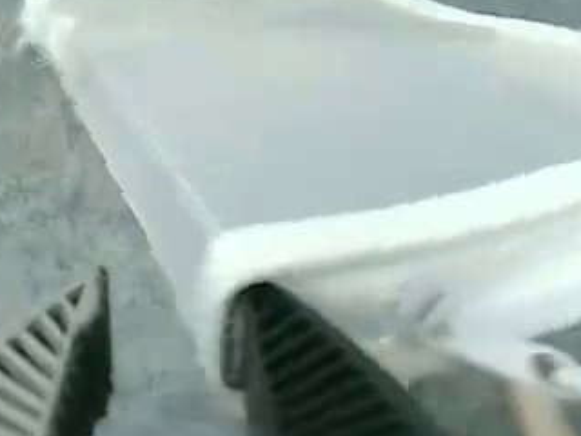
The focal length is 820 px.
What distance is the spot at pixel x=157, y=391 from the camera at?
~23.0 centimeters
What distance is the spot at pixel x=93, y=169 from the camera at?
~28.8 centimeters
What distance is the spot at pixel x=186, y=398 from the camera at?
~22.9 centimeters
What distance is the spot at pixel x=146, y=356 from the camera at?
~23.9 centimeters
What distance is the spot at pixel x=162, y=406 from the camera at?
~22.6 centimeters
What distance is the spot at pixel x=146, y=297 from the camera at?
~25.4 centimeters
